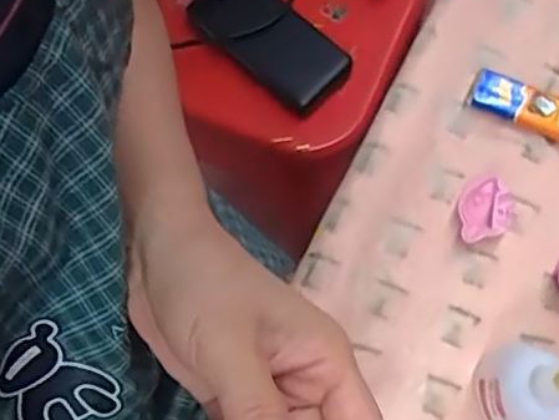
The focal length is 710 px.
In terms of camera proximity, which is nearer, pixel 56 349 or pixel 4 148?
pixel 4 148

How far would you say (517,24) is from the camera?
0.412m

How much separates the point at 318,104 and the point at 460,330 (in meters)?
0.362

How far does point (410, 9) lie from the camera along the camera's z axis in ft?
2.411

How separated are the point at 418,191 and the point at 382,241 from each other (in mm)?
34

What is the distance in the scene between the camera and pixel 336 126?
2.257ft

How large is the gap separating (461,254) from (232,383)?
0.162 metres

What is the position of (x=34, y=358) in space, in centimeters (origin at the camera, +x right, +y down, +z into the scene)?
(-10.7, 6.5, 31.0)

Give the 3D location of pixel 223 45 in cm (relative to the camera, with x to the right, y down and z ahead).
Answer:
(-5.3, -15.6, 69.5)

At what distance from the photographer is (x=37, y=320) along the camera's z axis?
0.996 ft

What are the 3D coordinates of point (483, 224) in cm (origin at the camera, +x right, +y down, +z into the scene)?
(10.4, 0.8, 36.1)

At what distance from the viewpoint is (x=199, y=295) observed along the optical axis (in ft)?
0.886

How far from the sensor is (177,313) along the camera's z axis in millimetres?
275

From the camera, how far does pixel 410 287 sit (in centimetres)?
36.3

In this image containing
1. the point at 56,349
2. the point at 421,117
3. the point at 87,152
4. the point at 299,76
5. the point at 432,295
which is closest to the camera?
the point at 87,152

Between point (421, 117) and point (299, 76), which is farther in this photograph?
point (299, 76)

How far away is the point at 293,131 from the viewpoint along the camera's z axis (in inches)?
27.13

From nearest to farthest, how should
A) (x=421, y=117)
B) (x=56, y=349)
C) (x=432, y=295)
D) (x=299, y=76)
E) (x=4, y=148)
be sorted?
(x=4, y=148)
(x=56, y=349)
(x=432, y=295)
(x=421, y=117)
(x=299, y=76)

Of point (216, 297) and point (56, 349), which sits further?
point (56, 349)

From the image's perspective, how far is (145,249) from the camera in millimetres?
297

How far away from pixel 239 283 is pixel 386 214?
123 mm

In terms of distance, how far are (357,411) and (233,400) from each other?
2.18 inches

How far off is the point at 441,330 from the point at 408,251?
0.044 meters
